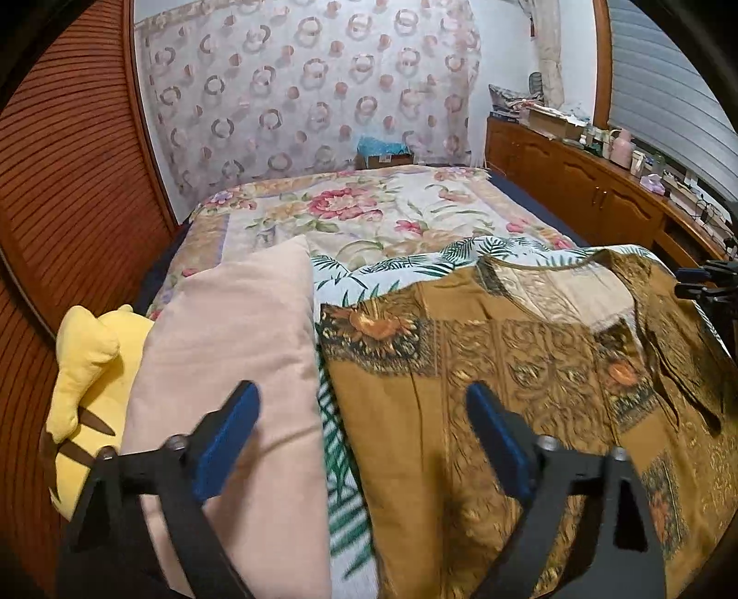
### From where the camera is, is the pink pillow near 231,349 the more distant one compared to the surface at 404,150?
No.

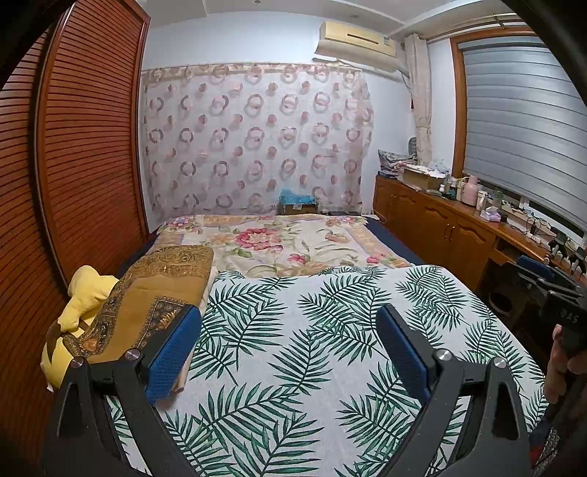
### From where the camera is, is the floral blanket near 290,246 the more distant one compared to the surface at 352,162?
No.

